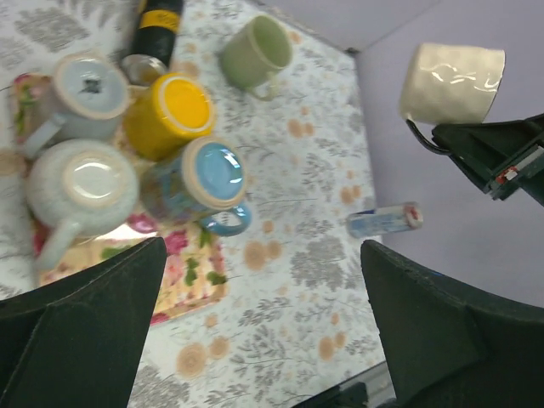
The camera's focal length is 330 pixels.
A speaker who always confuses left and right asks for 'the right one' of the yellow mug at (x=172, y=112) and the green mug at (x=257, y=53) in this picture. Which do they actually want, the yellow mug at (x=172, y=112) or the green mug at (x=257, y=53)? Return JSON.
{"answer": "the yellow mug"}

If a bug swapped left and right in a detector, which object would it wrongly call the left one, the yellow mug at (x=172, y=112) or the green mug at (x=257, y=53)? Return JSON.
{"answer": "the green mug"}

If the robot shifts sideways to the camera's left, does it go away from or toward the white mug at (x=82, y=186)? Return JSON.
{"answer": "toward"}

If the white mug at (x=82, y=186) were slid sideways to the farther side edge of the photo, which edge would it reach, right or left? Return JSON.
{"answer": "right"}

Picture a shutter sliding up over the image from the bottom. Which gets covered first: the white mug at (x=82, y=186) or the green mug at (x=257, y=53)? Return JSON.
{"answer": "the white mug"}

